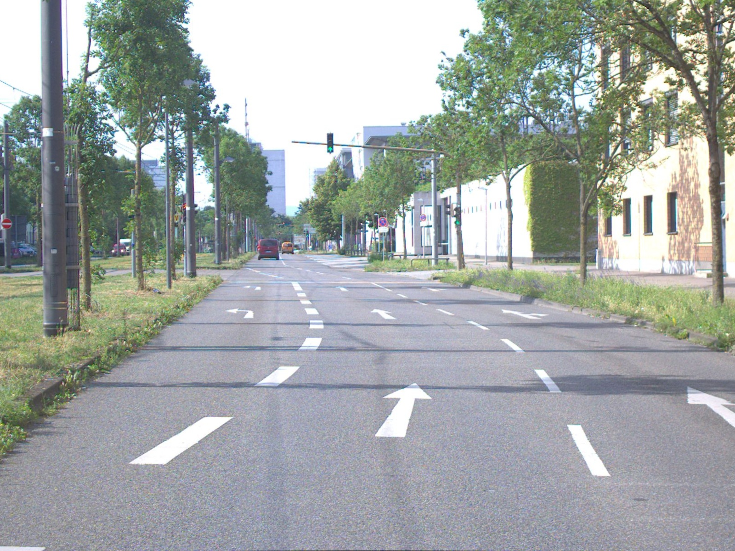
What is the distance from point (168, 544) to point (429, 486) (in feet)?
8.16

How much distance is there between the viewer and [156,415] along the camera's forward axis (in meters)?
14.3

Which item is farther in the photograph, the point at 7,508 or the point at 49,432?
the point at 49,432

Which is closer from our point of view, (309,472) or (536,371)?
(309,472)

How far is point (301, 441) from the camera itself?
12.5 metres

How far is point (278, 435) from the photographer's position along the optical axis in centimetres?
1286

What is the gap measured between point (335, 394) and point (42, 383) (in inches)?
118

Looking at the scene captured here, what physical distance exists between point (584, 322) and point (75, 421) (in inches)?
770

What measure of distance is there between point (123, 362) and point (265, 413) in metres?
5.51

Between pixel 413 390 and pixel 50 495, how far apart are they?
25.5ft

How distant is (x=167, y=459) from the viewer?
11.3m

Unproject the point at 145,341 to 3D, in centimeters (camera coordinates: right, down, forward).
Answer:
(-320, 94, 2267)

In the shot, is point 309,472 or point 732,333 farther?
point 732,333

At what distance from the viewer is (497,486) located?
34.1 feet

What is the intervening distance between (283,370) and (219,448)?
7.24 meters

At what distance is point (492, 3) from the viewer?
3041cm

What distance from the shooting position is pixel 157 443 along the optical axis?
12.3 meters

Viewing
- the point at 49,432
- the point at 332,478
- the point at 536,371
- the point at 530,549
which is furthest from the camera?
the point at 536,371

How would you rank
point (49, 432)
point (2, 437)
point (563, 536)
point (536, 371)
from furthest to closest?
point (536, 371), point (49, 432), point (2, 437), point (563, 536)

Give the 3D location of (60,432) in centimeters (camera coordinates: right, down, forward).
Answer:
(-253, 129, 1300)

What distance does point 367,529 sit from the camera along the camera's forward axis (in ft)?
28.4

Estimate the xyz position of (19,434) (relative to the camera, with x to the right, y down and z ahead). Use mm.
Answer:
(-2625, 1194, 11883)

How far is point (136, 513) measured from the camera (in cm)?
921
